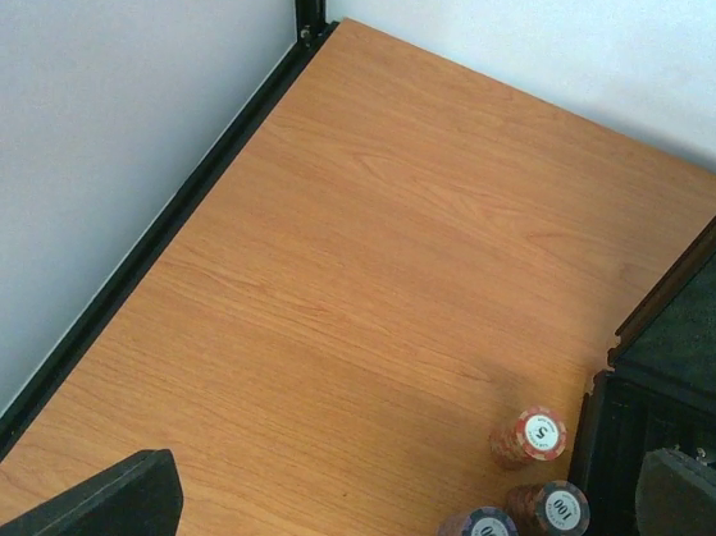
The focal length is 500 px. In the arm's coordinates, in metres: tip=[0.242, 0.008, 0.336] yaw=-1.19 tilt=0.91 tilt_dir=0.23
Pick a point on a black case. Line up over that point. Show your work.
Black case: at (712, 378)
Going straight down, the gripper lands at: (333, 532)
Offset right in the picture: about 0.319 m
Offset up in the picture: about 0.120 m
Picture right, in the arm's axes = (cos(yaw), sin(yaw)) = (cos(-1.19), sin(-1.19)) = (0.372, -0.928)
Picture up, in the arm's axes = (-sin(yaw), cos(yaw)) = (0.928, 0.372)
Move = offset right * picture right + offset up * picture up = 0.319 * (0.372, -0.928) + 0.120 * (0.928, 0.372) = (0.230, -0.251) m
New position = tip + move = (0.242, 0.008) + (0.230, -0.251) = (0.472, -0.243) m
Length of the move = sqrt(0.230^2 + (-0.251)^2) = 0.340 m
Lined up already (within 0.02 m)? 0.340 >= 0.02, so no
